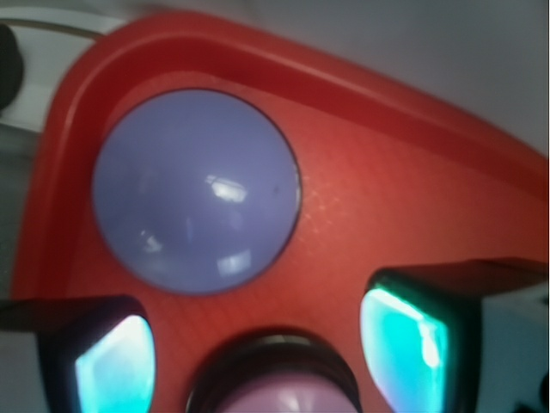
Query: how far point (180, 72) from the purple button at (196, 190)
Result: Roughly 6.5 centimetres
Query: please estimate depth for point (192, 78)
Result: Roughly 12.8 centimetres
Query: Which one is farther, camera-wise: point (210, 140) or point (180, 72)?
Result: Point (180, 72)
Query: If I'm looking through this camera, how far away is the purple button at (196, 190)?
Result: Roughly 9.6 centimetres
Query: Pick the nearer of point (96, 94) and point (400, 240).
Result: Point (96, 94)
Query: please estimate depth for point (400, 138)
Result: Roughly 14.5 centimetres
